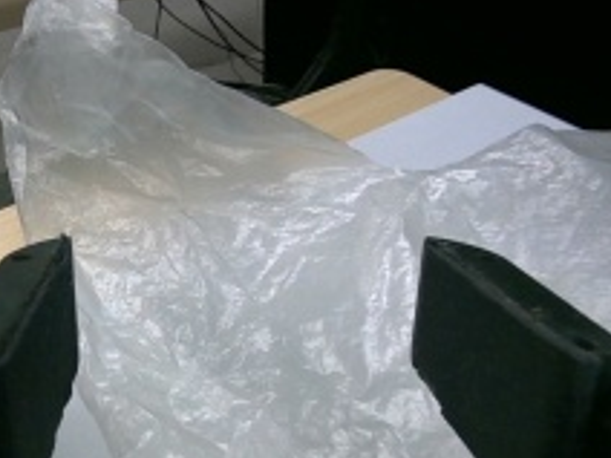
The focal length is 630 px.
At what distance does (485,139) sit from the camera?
48.3cm

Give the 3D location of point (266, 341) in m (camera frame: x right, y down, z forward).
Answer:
(-0.018, 0.050, 0.277)

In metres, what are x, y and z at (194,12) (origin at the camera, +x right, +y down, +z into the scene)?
(-0.324, -0.626, 1.789)

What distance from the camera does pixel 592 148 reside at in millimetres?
376

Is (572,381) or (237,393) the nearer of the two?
(572,381)

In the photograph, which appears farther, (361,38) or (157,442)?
(361,38)

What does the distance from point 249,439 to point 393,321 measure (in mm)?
85

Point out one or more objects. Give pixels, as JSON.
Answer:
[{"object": "bag", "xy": [220, 214]}]

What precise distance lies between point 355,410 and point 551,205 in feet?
0.502

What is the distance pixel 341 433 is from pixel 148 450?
0.260 ft

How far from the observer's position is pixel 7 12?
142.4 centimetres

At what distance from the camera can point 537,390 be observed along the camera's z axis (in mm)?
81

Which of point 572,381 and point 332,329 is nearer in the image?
point 572,381

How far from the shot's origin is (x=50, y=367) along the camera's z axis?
0.082 meters

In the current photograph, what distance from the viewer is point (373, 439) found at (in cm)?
26.2

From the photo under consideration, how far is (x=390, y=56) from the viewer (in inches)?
59.03

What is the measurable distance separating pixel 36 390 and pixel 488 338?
0.201 ft

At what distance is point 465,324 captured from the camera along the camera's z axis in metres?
0.097
